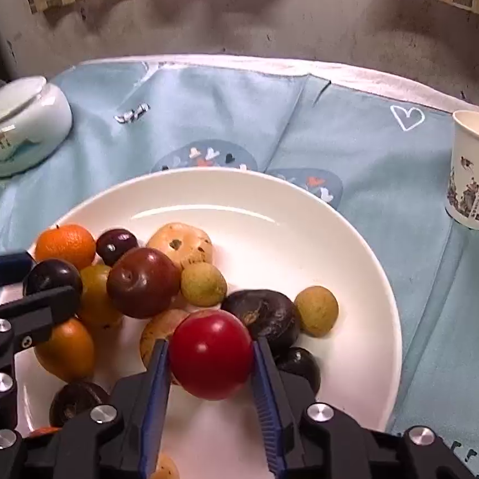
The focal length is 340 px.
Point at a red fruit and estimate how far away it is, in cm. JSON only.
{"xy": [212, 355], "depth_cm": 10.8}
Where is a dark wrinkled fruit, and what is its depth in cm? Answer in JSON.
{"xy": [262, 314], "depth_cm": 17.7}
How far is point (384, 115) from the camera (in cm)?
31.4
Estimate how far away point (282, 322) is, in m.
0.17
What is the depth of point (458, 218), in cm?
22.5
